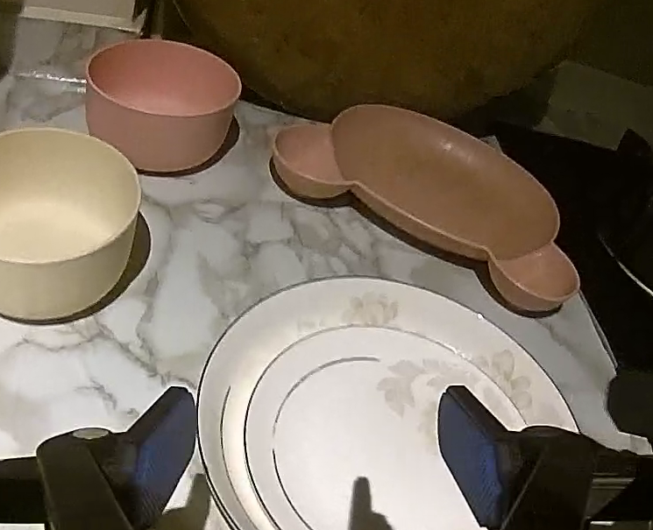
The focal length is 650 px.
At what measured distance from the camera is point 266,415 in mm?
312

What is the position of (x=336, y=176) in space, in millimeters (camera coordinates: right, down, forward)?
(7, -66, 488)

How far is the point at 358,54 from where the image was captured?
0.522 metres

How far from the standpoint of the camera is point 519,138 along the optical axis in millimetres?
650

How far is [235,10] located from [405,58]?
5.80 inches

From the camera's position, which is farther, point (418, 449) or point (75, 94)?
point (75, 94)

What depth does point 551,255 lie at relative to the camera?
1.548 feet

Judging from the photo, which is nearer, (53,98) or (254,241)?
(254,241)

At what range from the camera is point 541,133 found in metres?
0.677

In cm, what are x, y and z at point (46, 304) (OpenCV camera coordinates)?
(-14.3, 2.1, 31.4)

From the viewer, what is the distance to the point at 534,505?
0.080 m

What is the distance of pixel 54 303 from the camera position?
316mm

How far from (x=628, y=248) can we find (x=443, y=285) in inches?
7.91

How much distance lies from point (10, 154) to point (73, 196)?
48 mm

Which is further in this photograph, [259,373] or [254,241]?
[254,241]

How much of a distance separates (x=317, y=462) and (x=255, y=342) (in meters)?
0.069

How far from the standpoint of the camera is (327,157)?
1.625 ft

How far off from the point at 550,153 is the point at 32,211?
0.500 meters

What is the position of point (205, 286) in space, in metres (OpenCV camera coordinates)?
(-0.072, 0.013, 0.389)

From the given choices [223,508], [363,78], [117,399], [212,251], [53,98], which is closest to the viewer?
[223,508]

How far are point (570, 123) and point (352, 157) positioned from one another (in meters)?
0.375

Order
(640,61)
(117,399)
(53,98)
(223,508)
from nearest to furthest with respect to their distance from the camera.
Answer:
(223,508)
(117,399)
(53,98)
(640,61)

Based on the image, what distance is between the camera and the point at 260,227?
443 mm
